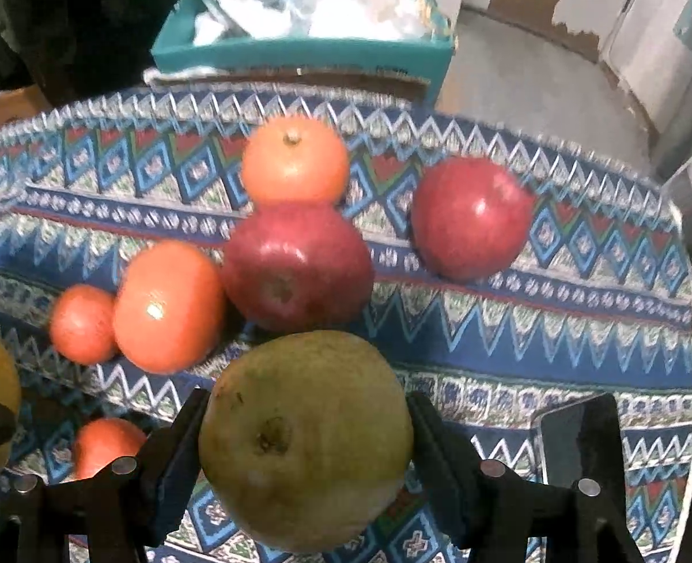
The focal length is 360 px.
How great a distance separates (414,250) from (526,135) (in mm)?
134

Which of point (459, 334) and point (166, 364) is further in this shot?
point (459, 334)

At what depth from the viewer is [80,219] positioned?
20.1 centimetres

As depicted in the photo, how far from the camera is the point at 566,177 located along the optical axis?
232 millimetres

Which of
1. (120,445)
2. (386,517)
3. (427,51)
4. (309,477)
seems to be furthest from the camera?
(427,51)

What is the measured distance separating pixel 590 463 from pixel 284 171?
256 millimetres

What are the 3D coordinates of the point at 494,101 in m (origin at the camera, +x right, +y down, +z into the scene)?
(0.420, -0.500, 0.836)

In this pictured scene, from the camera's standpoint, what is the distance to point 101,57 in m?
0.45

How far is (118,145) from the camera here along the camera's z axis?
0.22 metres

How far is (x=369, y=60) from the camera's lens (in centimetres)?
34.5

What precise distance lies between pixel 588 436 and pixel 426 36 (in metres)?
0.40

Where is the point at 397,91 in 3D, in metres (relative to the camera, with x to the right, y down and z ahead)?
(0.067, -0.232, 0.389)

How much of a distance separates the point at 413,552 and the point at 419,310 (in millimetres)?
142

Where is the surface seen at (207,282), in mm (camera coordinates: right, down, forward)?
(-61, 0, 150)

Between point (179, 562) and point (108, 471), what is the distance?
0.443 feet

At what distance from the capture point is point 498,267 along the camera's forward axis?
0.18 meters

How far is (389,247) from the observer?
22.2cm

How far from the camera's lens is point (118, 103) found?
8.89 inches

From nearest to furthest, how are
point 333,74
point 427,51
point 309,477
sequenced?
point 309,477 → point 427,51 → point 333,74

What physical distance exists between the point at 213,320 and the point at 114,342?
0.214ft

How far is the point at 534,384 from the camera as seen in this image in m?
0.20

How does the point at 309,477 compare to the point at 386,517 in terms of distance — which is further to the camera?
the point at 386,517

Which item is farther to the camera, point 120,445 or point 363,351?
point 120,445
